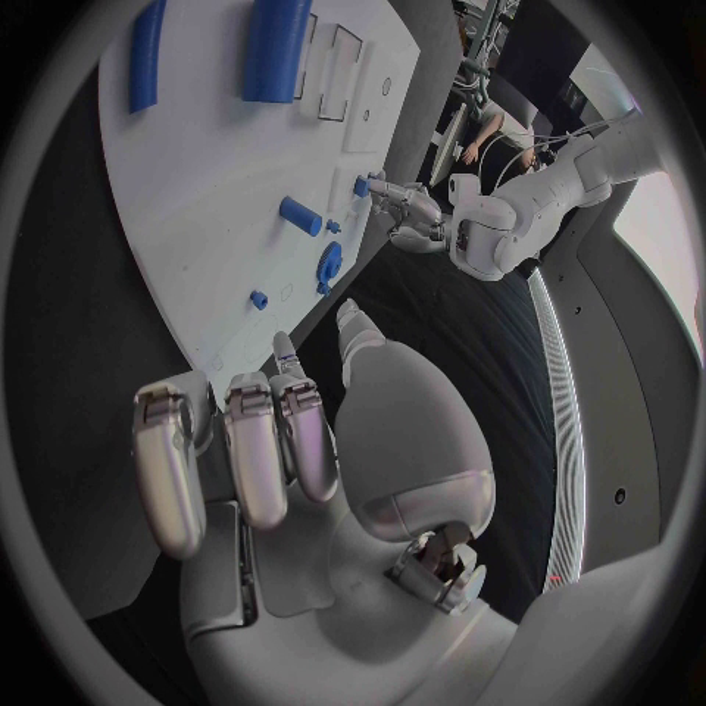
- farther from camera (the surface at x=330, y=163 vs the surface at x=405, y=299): The surface at x=405, y=299.
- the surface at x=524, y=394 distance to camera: 42.5 inches.
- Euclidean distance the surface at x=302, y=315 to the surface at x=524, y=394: 62.2 inches.
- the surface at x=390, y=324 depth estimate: 37.1 inches.
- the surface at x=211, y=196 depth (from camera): 3.6 inches.
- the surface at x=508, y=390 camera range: 40.9 inches.
